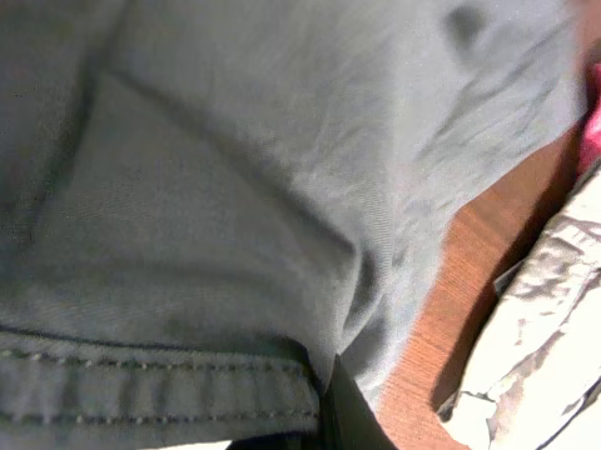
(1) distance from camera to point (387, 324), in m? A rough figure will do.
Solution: Around 0.23 m.
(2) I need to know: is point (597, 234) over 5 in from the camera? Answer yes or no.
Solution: Yes.
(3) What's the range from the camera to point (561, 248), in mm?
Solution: Around 260 mm.
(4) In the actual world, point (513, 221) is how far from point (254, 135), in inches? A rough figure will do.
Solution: Around 7 in.
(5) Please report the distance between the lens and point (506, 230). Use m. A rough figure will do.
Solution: Around 0.27 m.
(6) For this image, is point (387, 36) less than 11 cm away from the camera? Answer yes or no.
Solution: No.
